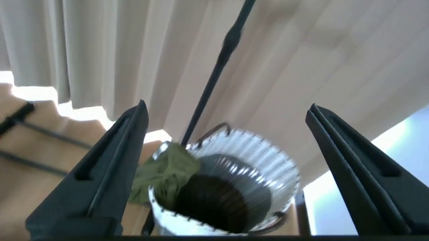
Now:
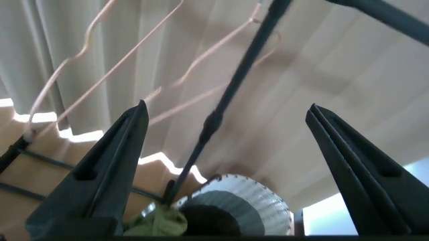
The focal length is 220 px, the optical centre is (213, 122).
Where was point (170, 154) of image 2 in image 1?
[171, 131]
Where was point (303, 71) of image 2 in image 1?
[303, 27]
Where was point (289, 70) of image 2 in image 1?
[290, 26]
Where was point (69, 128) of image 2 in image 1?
[69, 101]
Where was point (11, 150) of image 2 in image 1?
[8, 121]
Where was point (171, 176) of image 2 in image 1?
hidden
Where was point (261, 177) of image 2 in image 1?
hidden
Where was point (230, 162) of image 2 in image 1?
hidden
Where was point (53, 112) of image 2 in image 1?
[54, 87]
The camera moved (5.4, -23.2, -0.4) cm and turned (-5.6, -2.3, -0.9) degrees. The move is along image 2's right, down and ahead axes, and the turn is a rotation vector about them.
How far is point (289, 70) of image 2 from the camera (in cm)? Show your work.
Match in image 1: (290, 26)
Lens distortion: small
With the camera's turn undone = (290, 26) rotated by (5.6, 2.3, 0.9) degrees = (306, -1)
Shift in y = -1 - 70 = -71 px
Pixels from centre = -1 - 122 = -123 px
Depth = (focal length · move down - pixels from centre · move ahead) / shift = (220 · (-23.2) - (-123) · (-0.4)) / (-71) = (-5104 - 49.2) / (-71) = -5153.2 / (-71) = 72.6 cm
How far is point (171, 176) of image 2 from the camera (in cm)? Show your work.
Match in image 1: hidden, so can't triangulate
Depth by eye ≈ 112.7 cm
